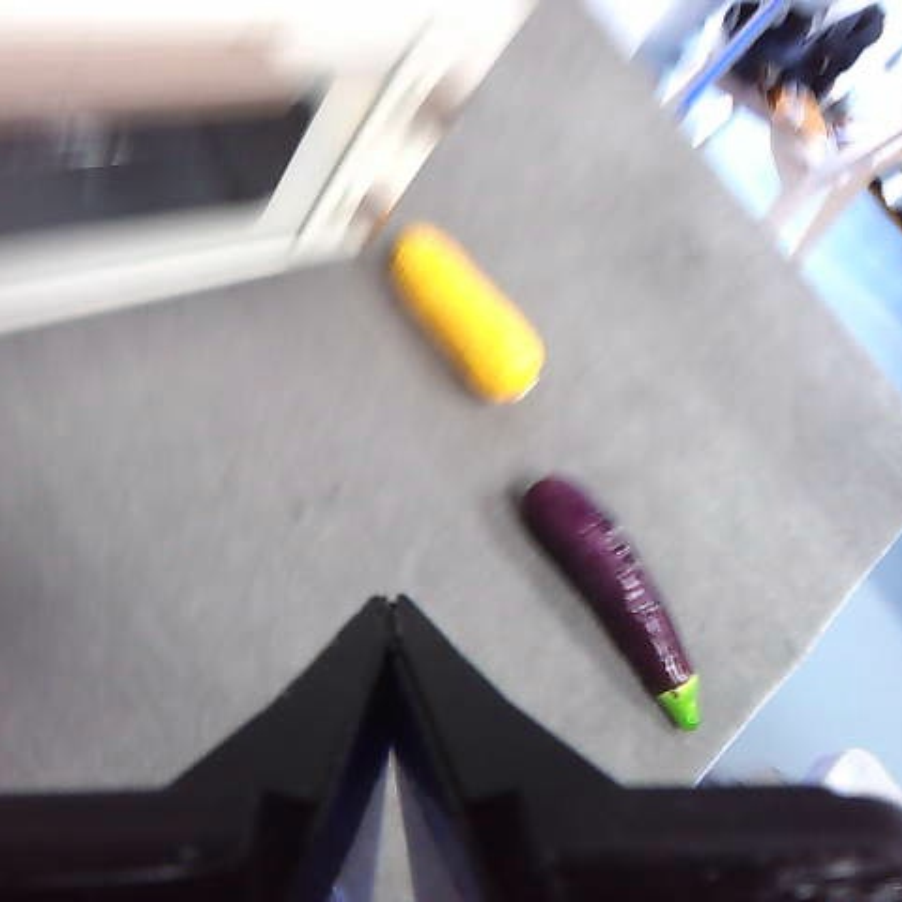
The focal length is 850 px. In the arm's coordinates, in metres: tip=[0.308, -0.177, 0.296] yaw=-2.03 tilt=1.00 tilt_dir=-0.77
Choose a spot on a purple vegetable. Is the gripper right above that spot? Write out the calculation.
Purple vegetable: pixel (613, 585)
Going straight down, the gripper lands at: (78, 883)
Gap right in the image: about 0.272 m
Gap up in the image: about 0.168 m
Image right, in the arm's axes = (cos(yaw), sin(yaw)) = (cos(-2.03), sin(-2.03)) = (-0.443, -0.896)
Image up, in the arm's axes = (-sin(yaw), cos(yaw)) = (0.896, -0.443)
Move = gap right * image right + gap up * image up = 0.272 * (-0.443, -0.896) + 0.168 * (0.896, -0.443) = (0.030, -0.318) m
Goal = tip + move = (0.308, -0.177) + (0.030, -0.318) = (0.338, -0.495) m
Length of the move = sqrt(0.030^2 + (-0.318)^2) = 0.319 m
Lined up (within 0.02 m)? 0.319 >= 0.02, so no
